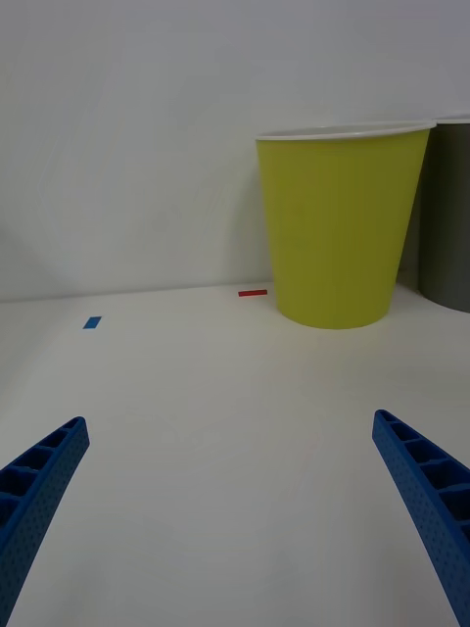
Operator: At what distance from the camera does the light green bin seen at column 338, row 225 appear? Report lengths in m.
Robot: 0.414 metres
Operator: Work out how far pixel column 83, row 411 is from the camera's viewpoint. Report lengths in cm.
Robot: 38.1 centimetres
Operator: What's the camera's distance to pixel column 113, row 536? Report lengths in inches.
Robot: 10.3 inches
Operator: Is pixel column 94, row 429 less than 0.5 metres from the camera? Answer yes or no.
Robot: Yes
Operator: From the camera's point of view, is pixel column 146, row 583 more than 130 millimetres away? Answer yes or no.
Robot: Yes
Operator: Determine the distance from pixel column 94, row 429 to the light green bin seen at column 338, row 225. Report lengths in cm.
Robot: 32.1 centimetres
